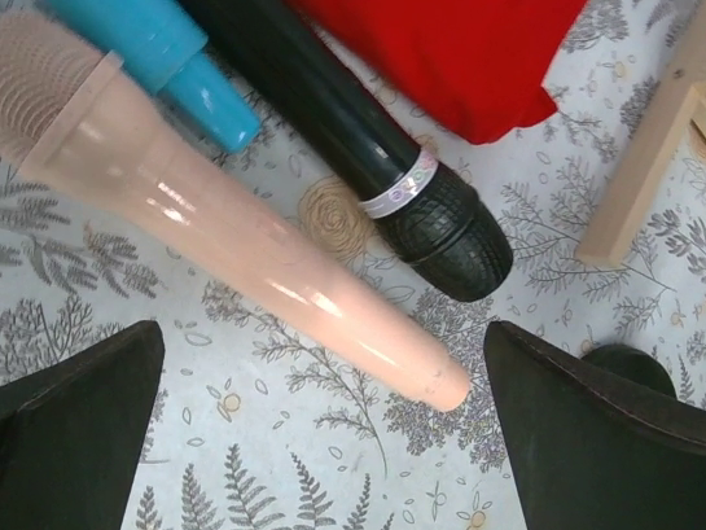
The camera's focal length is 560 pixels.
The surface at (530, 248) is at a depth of 31.1 centimetres.
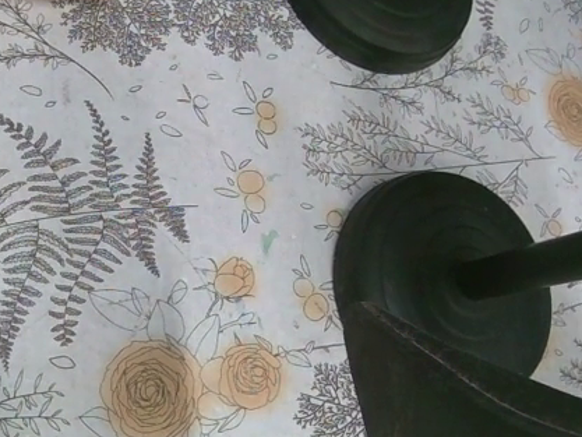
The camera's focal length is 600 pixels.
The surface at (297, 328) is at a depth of 25.6 centimetres.
